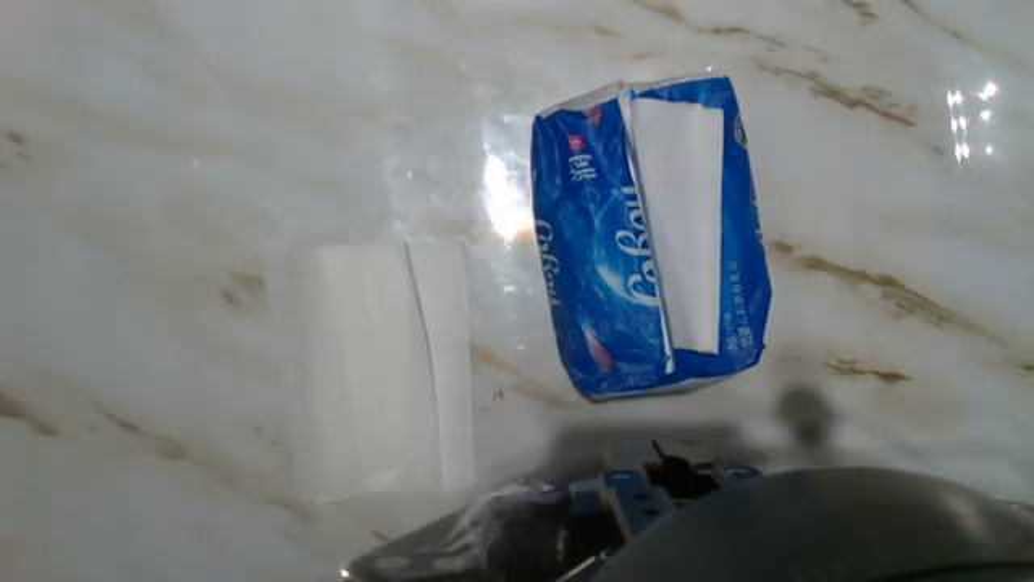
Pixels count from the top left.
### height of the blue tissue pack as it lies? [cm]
approx. 4.4 centimeters

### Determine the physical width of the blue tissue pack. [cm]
approx. 10.7 centimeters

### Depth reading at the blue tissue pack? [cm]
approx. 35.0 centimeters

